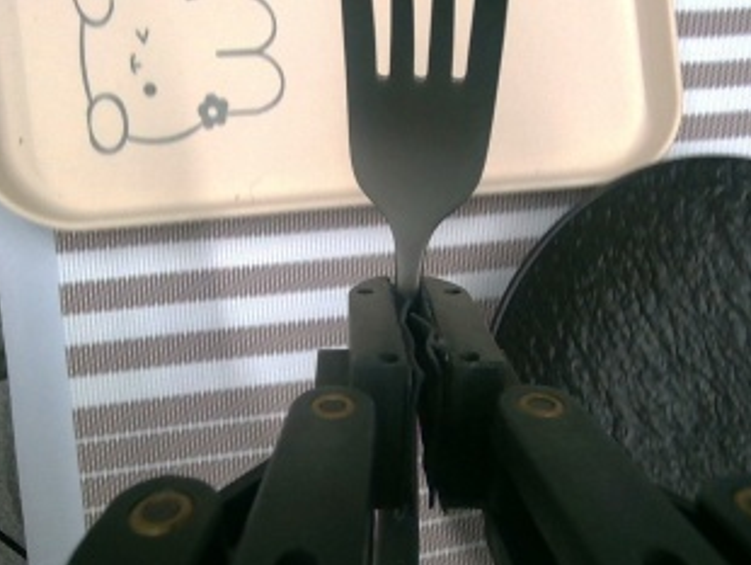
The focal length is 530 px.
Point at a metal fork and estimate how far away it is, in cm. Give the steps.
Pixel: (420, 120)
Endpoints: (352, 147), (485, 147)
Apparent size = 485 - 352 = 133 px
True size ≈ 2.6 cm
Distance = focal length × true size / apparent size = 530 × 2.6 / 133 = 10.4 cm
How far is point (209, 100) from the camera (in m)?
0.20
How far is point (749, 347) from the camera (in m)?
0.22
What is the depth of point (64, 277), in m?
0.19
